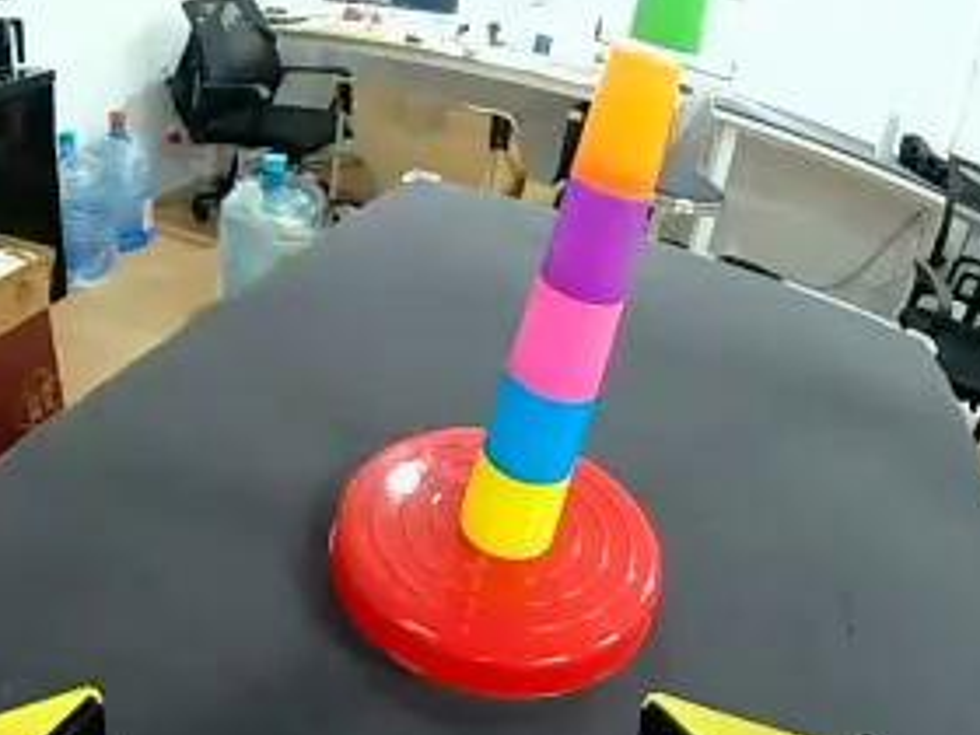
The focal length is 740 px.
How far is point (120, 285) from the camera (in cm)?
229.2
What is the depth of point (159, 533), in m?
0.374
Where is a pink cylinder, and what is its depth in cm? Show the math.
Pixel: (561, 355)
Endpoints: (547, 397), (577, 300)
Apparent span = √((577 − 547)² + (397 − 300)²) = 102 px
Physical span ≈ 4.3 cm
Depth = focal length × physical span / apparent span = 740 × 4.3 / 102 = 31.2 cm
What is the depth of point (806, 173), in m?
2.534
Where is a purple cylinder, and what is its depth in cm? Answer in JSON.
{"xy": [600, 229], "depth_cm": 26.7}
